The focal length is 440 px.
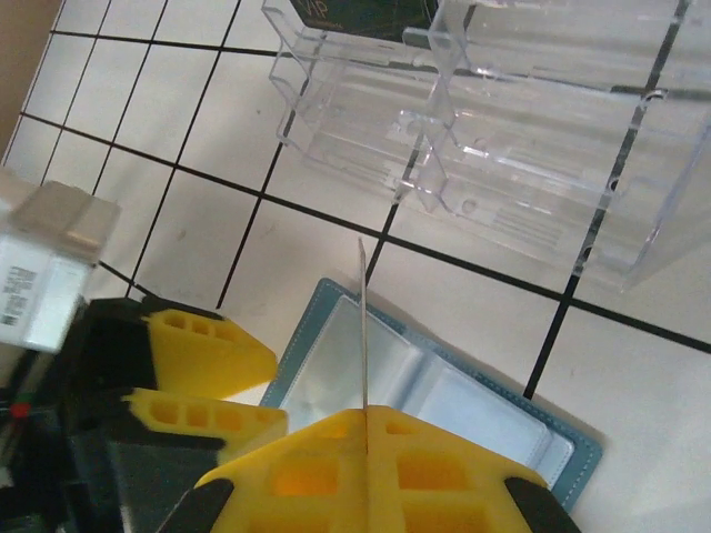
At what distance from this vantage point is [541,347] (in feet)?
0.653

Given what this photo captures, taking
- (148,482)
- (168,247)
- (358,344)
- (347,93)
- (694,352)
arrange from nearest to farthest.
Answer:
(148,482), (694,352), (358,344), (347,93), (168,247)

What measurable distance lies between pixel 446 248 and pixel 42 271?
17.2 centimetres

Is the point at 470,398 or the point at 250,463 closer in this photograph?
the point at 250,463

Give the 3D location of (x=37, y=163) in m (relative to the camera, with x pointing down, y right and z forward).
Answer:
(-0.114, -0.338, 0.462)

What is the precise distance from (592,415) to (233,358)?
16.3cm

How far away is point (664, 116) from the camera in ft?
0.623

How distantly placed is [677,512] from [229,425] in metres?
0.173

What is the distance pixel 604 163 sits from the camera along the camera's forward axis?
0.650 feet

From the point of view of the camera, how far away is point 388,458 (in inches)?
2.72

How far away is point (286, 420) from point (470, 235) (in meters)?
0.126

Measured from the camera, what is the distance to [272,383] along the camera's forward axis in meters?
0.261

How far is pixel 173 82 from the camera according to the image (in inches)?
14.53

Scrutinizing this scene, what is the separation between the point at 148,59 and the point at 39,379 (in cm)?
34.2

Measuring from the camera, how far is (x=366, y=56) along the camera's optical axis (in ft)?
0.901

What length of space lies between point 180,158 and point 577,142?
283mm

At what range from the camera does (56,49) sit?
19.15 inches

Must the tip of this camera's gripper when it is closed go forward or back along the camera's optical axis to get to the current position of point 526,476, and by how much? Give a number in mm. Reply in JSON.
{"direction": "back", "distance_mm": 30}

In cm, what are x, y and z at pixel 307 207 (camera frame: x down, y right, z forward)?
(-4.0, -3.0, 27.7)

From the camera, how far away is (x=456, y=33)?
240 millimetres

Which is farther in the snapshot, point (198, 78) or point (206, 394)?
point (198, 78)

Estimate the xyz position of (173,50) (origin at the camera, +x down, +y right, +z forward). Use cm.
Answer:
(-19.1, -15.7, 37.7)

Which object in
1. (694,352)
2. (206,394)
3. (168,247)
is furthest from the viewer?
(168,247)

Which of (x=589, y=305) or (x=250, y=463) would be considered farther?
(x=589, y=305)

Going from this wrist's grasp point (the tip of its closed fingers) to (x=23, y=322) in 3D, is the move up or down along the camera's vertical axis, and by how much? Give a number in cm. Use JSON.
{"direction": "up", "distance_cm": 1.9}

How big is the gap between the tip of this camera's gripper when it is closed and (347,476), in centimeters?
2.9

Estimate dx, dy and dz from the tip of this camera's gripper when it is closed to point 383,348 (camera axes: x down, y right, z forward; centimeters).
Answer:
(0.6, 1.3, 13.7)
